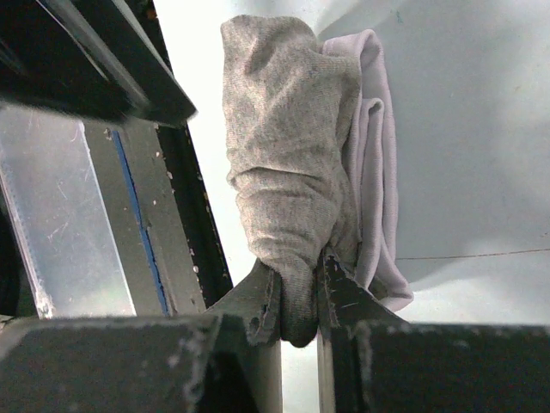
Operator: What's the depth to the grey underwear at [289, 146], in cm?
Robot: 11.2 cm.
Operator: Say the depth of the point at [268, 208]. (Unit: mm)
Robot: 114 mm.
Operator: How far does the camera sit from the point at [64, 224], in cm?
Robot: 44.6 cm.
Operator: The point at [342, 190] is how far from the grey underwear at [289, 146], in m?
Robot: 0.025 m.
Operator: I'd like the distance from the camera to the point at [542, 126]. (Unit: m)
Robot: 0.103 m.
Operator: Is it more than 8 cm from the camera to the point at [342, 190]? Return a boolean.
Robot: True
